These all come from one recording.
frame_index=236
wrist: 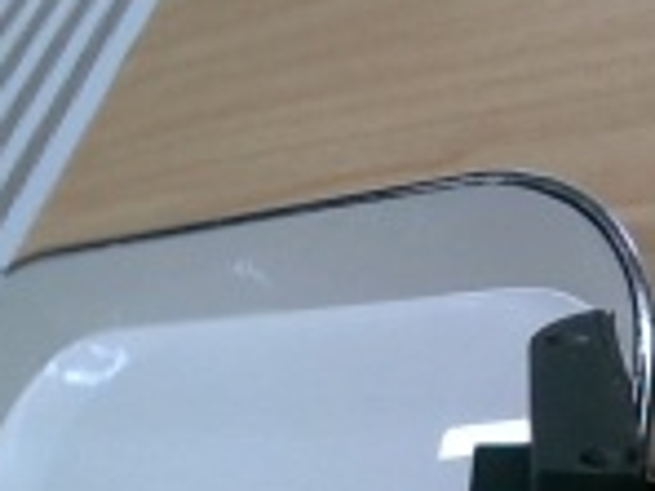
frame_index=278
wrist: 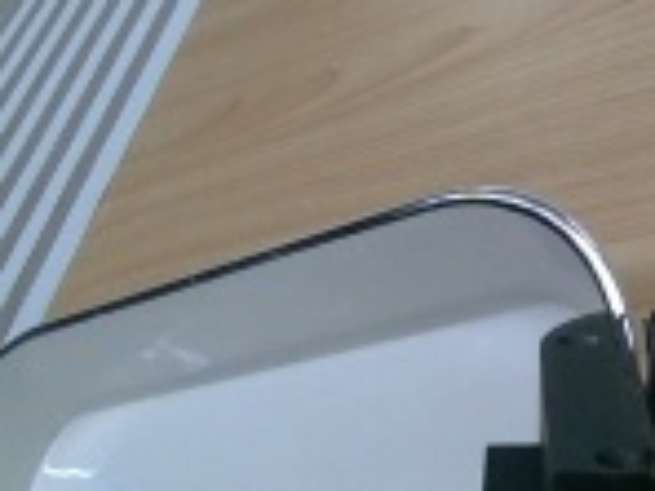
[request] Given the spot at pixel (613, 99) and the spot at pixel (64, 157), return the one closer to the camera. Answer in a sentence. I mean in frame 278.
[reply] Depth-wise, of the spot at pixel (613, 99) and the spot at pixel (64, 157), the nearer is the spot at pixel (613, 99).
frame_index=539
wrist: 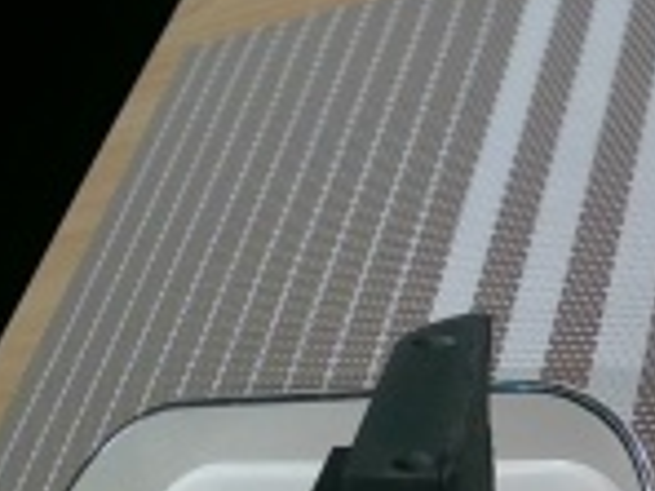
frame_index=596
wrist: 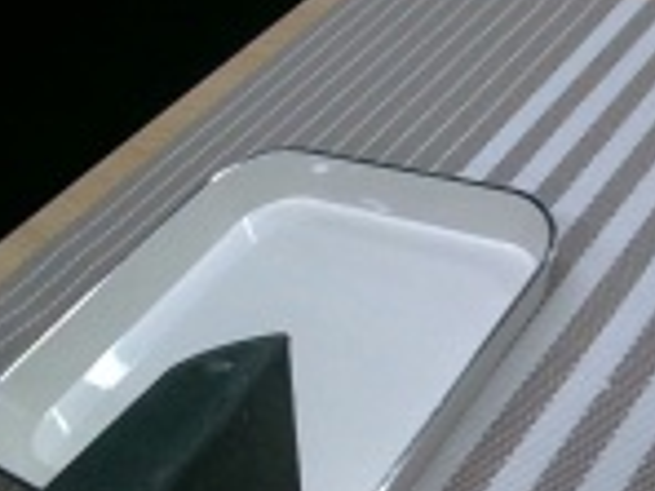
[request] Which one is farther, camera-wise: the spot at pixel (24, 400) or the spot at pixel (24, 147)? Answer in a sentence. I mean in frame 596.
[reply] Given the spot at pixel (24, 400) and the spot at pixel (24, 147), the farther one from the lens is the spot at pixel (24, 147).
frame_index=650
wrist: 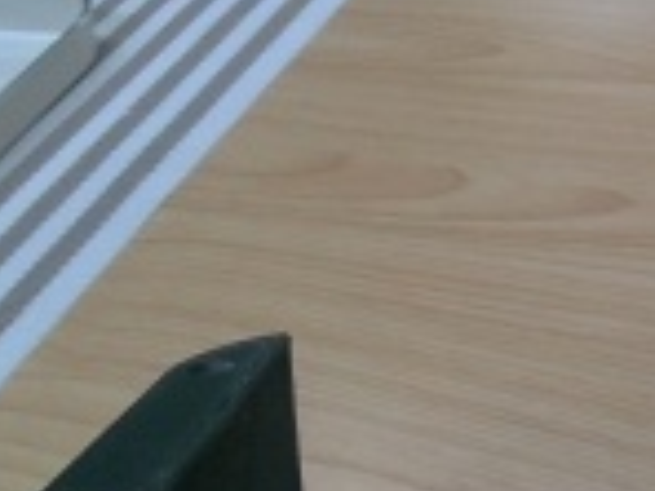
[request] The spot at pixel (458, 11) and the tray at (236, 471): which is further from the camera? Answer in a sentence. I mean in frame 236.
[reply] Between the spot at pixel (458, 11) and the tray at (236, 471), the object deeper in the scene is the spot at pixel (458, 11).
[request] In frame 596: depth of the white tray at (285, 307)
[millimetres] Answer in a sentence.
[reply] The white tray at (285, 307) sits 335 mm from the camera.
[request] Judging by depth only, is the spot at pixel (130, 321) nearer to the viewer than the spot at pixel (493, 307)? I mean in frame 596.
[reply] no
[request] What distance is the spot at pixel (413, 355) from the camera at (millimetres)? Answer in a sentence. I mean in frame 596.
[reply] Along the camera's viewing axis, the spot at pixel (413, 355) is 293 mm out.
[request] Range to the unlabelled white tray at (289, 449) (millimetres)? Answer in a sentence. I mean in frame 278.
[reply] Measured from the camera, the unlabelled white tray at (289, 449) is 210 mm away.
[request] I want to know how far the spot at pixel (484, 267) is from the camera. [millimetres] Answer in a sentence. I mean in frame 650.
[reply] The range from the camera to the spot at pixel (484, 267) is 248 mm.
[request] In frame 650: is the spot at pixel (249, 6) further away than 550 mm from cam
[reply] no
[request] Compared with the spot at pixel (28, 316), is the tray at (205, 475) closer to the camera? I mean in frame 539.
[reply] yes
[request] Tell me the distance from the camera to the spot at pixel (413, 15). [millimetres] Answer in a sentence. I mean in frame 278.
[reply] In camera coordinates, the spot at pixel (413, 15) has a depth of 316 mm.
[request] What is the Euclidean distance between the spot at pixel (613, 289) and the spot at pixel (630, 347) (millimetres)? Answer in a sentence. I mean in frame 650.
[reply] The vector from the spot at pixel (613, 289) to the spot at pixel (630, 347) has a length of 19 mm.
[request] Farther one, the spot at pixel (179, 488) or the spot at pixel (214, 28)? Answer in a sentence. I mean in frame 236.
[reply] Comparing the spot at pixel (214, 28) and the spot at pixel (179, 488), the more distant object is the spot at pixel (214, 28).
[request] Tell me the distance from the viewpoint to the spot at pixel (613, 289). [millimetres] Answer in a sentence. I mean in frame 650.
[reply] The depth of the spot at pixel (613, 289) is 227 mm.
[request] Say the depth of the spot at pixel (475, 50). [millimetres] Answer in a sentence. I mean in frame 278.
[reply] The spot at pixel (475, 50) has a depth from the camera of 282 mm.
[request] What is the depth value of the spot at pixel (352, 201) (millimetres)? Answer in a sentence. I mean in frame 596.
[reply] The spot at pixel (352, 201) lies at roughly 361 mm from the camera.
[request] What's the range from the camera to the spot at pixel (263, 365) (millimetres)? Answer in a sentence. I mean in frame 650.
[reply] The distance between the lens and the spot at pixel (263, 365) is 92 mm.
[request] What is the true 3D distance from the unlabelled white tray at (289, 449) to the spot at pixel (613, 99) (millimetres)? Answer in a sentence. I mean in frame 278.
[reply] The distance of the unlabelled white tray at (289, 449) from the spot at pixel (613, 99) is about 114 mm.
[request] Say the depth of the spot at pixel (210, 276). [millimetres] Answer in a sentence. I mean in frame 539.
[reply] The depth of the spot at pixel (210, 276) is 286 mm.
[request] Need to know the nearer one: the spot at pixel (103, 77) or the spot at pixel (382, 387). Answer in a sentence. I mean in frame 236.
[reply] Of the spot at pixel (103, 77) and the spot at pixel (382, 387), the shallower in depth is the spot at pixel (382, 387).
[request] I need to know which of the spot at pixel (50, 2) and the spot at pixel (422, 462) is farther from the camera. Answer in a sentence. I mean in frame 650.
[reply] Between the spot at pixel (50, 2) and the spot at pixel (422, 462), the object deeper in the scene is the spot at pixel (50, 2).
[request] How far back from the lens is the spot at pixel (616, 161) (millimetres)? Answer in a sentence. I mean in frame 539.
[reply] Seen from the camera, the spot at pixel (616, 161) lies at a depth of 213 mm.
